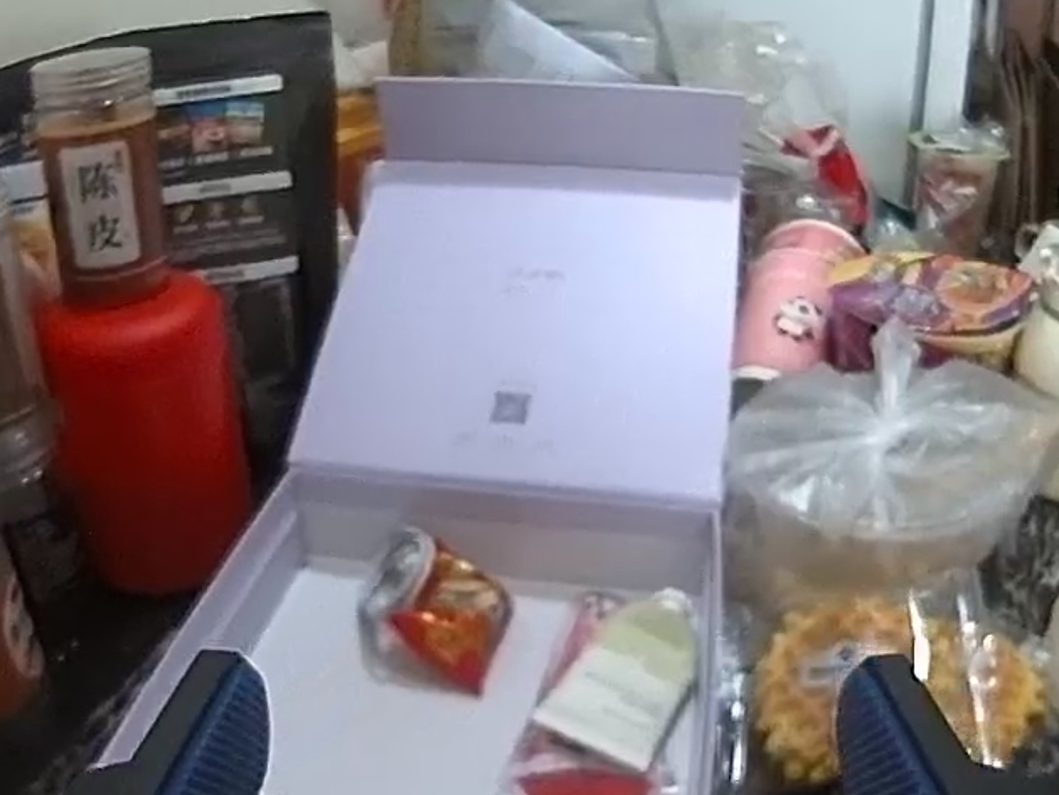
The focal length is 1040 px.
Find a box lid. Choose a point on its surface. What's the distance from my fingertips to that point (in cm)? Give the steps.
Where the fingertips would meet: pixel (560, 674), depth ≈ 12.9 cm
Box lid: pixel (532, 322), depth ≈ 55.8 cm
Forward = object depth - fingertip depth = 55.8 - 12.9 = 42.9 cm
Right of the fingertips ≈ -1.1 cm
Down from the fingertips ≈ -7.2 cm
Total distance = √(forward² + right² + down²) = √(42.9² + (-1.1)² + (-7.2)²) = 43.5 cm
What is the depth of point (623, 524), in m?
0.505
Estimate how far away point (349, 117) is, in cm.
77.7
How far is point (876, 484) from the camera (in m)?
0.448
